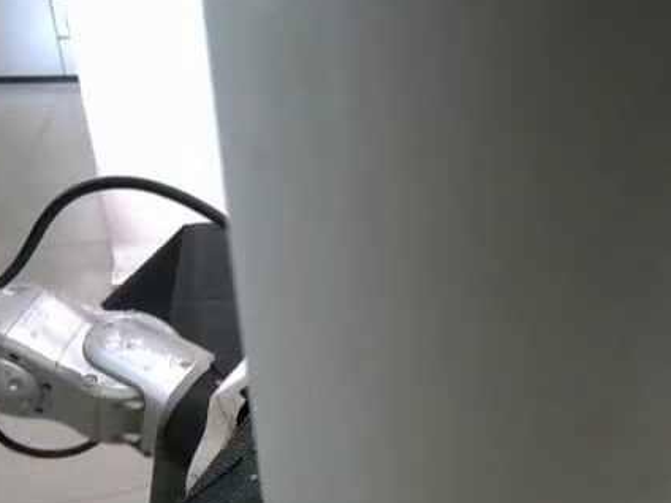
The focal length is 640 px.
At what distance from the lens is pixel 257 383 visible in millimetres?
60

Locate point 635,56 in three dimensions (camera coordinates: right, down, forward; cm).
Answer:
(1.8, -1.2, 3.8)

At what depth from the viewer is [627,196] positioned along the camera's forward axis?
40mm

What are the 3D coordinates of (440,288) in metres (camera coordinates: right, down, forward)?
(0.007, 0.003, 0.044)

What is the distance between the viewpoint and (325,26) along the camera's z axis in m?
0.04

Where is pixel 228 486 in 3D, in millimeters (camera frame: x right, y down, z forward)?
(-12, 27, 74)

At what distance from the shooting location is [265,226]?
5.3 centimetres

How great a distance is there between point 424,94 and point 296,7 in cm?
1.1

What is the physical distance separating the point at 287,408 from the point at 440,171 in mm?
26

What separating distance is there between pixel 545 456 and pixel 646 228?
0.061 feet

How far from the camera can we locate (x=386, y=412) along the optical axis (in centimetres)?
4.9

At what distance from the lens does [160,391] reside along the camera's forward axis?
0.29 meters

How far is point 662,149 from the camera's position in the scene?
0.04m

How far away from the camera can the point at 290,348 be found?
0.05m

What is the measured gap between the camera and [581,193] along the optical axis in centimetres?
4.0

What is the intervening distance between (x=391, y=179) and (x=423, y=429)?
0.02m

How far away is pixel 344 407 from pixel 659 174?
0.03 metres
